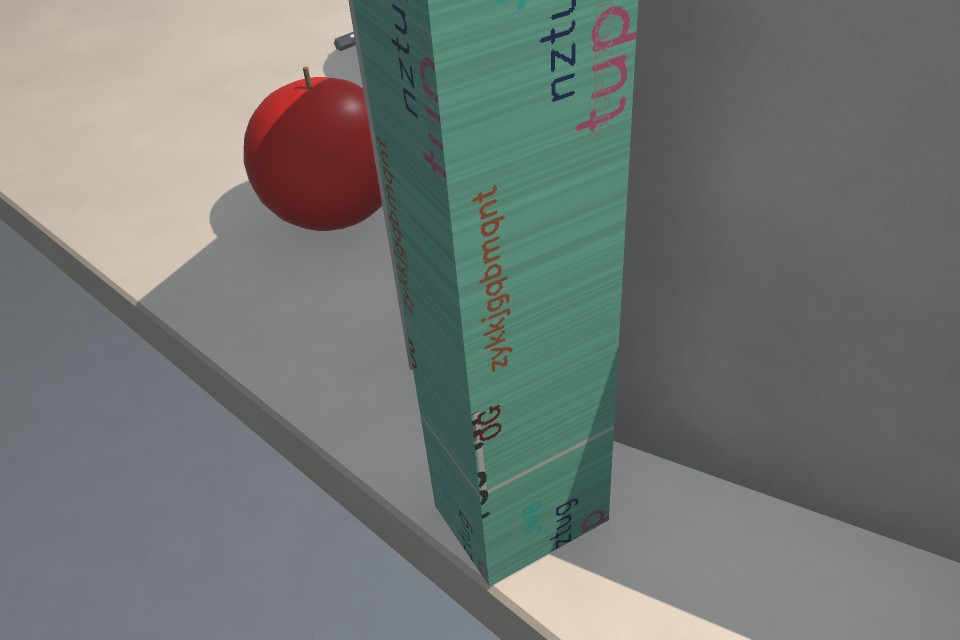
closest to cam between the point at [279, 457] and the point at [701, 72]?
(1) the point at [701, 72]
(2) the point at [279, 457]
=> (1)
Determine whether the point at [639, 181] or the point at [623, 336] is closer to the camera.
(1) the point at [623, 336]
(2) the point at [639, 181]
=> (2)
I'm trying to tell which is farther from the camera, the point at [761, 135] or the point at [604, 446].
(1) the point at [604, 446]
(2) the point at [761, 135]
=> (1)
